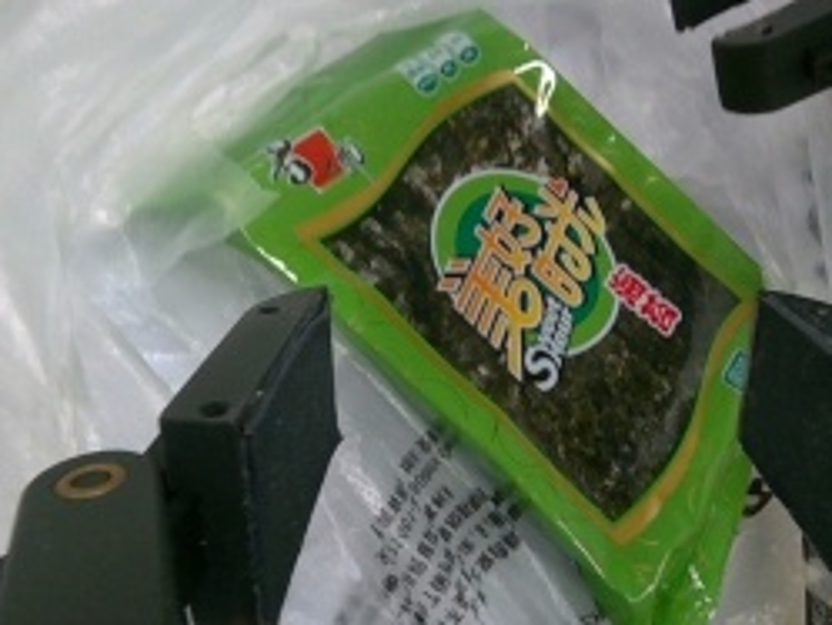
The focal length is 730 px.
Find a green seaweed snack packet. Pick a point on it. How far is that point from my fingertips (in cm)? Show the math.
Where the fingertips would meet: pixel (532, 344), depth ≈ 11.2 cm
Green seaweed snack packet: pixel (542, 289), depth ≈ 17.3 cm
Ahead = object depth - fingertip depth = 17.3 - 11.2 = 6.1 cm
Right of the fingertips ≈ 0.8 cm
Down from the fingertips ≈ -1.2 cm
Total distance = sqrt(ahead^2 + right^2 + down^2) = sqrt(6.1^2 + 0.8^2 + (-1.2)^2) = 6.3 cm
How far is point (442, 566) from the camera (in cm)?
15.0
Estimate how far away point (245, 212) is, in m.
0.15
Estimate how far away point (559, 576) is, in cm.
15.1
